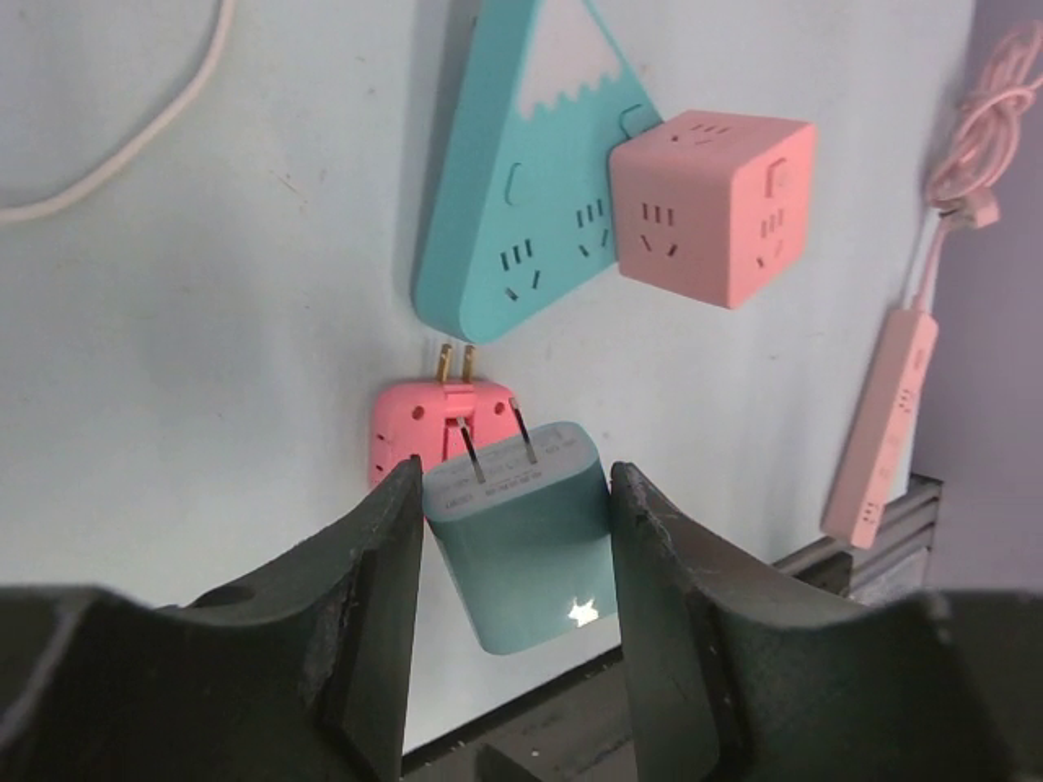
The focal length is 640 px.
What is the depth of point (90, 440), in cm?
19.8
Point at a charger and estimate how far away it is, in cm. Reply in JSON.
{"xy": [515, 509], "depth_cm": 13.9}
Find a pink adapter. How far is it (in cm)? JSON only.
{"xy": [711, 188], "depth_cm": 23.1}
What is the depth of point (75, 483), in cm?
19.8
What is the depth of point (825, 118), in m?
0.428
